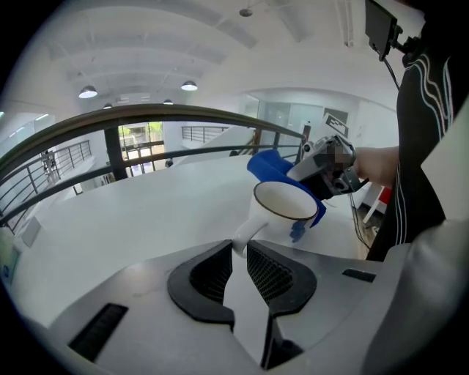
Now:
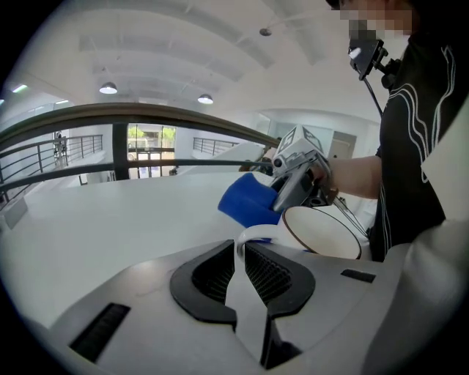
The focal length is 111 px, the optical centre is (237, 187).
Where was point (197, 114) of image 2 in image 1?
[184, 107]
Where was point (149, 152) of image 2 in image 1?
[138, 149]
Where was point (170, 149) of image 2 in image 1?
[159, 141]
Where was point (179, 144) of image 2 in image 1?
[168, 136]
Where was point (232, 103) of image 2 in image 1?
[218, 87]
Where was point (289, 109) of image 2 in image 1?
[277, 88]
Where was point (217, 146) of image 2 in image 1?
[206, 132]
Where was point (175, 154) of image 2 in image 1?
[165, 147]
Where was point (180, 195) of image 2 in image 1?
[178, 184]
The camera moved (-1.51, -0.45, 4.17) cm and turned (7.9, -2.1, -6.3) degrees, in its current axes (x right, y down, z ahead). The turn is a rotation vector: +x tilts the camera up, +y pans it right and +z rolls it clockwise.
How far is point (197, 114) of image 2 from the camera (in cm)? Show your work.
Same point in image 1: (184, 107)
Lens distortion: too large to triangulate
Depth by eye ~ 44.0 cm
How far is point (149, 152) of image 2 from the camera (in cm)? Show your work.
Same point in image 1: (138, 149)
Lens distortion: too large to triangulate
Depth by eye ~ 484.4 cm
